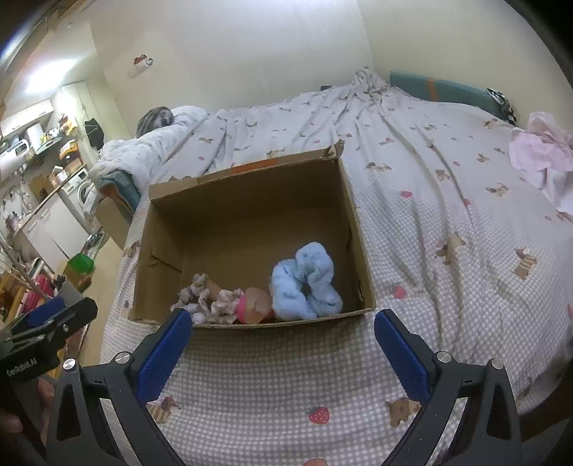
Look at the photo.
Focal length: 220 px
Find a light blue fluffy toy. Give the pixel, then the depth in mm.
x=304, y=283, 242 millimetres
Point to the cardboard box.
x=353, y=214
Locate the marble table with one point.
not visible
